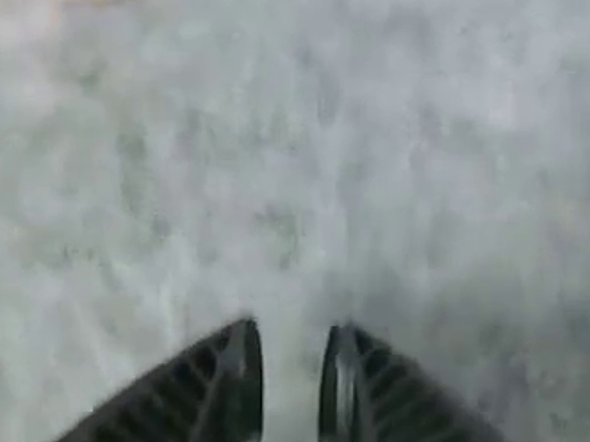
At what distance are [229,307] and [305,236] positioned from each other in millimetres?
22

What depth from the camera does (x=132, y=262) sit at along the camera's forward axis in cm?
17.2

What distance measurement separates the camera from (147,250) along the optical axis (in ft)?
0.568

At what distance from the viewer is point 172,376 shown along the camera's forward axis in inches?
4.46

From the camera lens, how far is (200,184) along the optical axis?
7.01 inches

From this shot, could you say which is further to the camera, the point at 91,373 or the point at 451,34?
the point at 451,34

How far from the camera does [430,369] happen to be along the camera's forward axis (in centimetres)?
16.3

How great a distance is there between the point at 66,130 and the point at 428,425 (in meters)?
0.115

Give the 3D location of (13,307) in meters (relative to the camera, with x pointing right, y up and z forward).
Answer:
(-0.058, -0.018, 0.169)

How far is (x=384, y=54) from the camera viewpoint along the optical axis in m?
0.189

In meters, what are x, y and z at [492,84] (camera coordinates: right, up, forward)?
(0.046, 0.032, 0.185)

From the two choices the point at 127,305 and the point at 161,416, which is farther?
the point at 127,305

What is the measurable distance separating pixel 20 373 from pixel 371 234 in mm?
78

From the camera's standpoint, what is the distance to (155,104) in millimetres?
185

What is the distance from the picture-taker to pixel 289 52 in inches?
7.45

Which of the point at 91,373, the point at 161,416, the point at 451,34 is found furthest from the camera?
the point at 451,34

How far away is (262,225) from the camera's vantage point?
0.175 metres

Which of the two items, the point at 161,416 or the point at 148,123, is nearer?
the point at 161,416

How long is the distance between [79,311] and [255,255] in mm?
38

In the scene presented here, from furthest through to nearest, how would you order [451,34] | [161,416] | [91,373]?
[451,34] > [91,373] > [161,416]

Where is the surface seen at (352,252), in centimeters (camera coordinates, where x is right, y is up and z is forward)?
(1.2, -0.7, 17.2)

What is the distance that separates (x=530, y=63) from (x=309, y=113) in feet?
0.176
